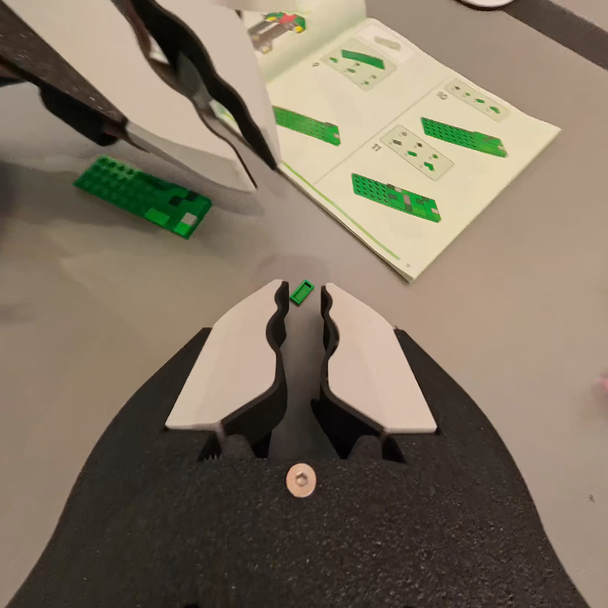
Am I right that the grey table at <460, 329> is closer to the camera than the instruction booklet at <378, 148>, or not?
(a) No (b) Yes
(b) Yes
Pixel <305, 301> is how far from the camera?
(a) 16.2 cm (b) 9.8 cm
(a) 16.2 cm
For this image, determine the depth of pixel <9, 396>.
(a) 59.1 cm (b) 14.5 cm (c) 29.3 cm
(b) 14.5 cm
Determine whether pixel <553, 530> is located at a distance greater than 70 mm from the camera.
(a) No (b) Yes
(b) Yes
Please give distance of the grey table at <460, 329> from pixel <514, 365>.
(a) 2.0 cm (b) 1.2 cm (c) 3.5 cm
(c) 3.5 cm
